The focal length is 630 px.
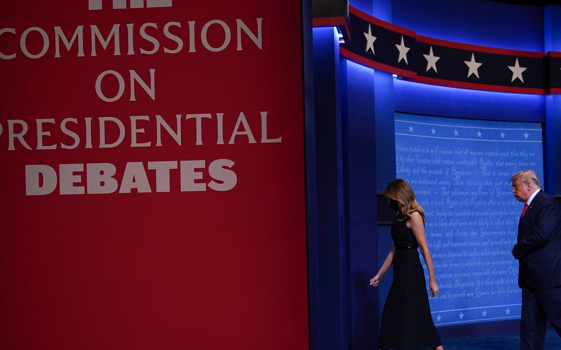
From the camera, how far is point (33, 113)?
139cm

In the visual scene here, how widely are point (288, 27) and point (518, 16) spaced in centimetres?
758

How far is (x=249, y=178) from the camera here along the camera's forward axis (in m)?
1.35

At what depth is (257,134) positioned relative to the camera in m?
1.35

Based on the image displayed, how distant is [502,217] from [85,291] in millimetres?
7187

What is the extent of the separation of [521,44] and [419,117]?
1.94m

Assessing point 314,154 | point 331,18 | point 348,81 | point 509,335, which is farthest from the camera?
point 509,335

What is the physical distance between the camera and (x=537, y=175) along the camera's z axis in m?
8.12

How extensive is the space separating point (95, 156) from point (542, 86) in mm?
7652

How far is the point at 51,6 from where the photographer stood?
4.61 ft

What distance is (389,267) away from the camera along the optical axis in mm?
6069

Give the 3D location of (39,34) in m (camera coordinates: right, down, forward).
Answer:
(-0.53, -0.31, 1.41)

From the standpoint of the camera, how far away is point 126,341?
1364 millimetres

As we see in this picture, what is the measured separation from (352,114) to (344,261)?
143 centimetres

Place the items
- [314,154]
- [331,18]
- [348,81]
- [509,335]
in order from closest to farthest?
[314,154], [331,18], [348,81], [509,335]

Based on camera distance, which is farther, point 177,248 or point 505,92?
point 505,92

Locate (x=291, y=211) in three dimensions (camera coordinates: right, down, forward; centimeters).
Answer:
(2, 8, 133)

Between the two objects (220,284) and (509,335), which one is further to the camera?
(509,335)

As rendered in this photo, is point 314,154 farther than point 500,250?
No

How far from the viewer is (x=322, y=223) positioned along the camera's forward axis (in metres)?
5.22

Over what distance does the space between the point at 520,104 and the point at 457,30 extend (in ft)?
4.17

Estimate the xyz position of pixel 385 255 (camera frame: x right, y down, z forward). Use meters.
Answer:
(1.12, 0.85, 6.72)

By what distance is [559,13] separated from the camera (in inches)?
318
